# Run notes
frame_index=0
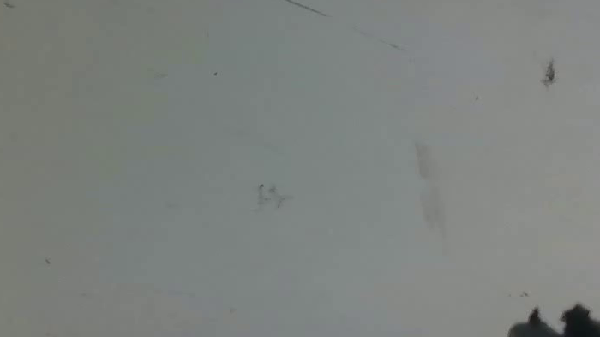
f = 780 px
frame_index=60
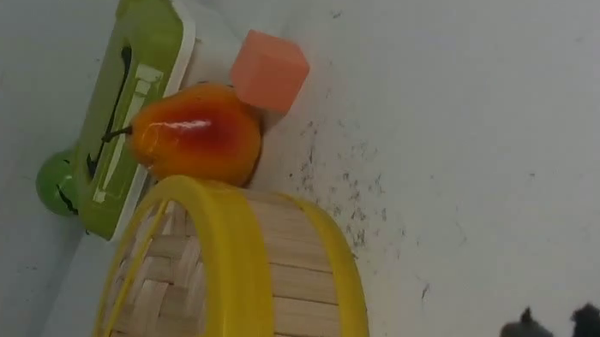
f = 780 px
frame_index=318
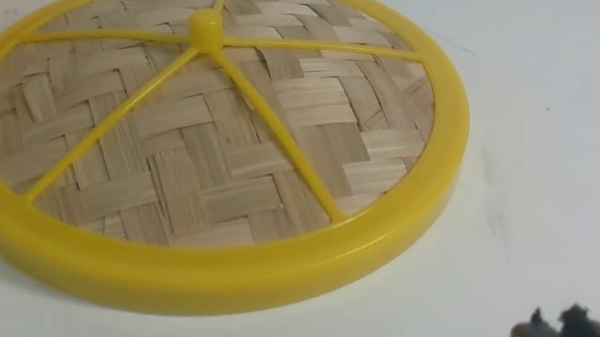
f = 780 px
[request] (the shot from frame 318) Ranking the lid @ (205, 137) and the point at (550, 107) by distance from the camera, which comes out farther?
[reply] point at (550, 107)
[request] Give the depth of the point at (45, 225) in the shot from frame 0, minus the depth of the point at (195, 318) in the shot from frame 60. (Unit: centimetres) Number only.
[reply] -6.8
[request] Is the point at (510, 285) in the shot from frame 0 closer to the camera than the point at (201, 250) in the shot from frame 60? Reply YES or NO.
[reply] YES
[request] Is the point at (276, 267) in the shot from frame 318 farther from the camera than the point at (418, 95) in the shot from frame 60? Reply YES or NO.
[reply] NO
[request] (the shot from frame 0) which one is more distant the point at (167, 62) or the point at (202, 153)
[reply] point at (167, 62)
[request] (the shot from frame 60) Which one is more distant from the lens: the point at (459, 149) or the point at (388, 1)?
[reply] point at (388, 1)
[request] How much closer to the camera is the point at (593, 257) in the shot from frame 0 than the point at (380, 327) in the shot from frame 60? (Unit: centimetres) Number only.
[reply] 8.1
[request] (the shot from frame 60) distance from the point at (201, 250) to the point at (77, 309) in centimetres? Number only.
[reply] 48.2
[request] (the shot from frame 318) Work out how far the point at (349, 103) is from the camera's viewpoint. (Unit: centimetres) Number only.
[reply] 31.9
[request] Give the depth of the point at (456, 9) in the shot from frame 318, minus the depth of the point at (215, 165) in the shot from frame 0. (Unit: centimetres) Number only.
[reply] 8.9
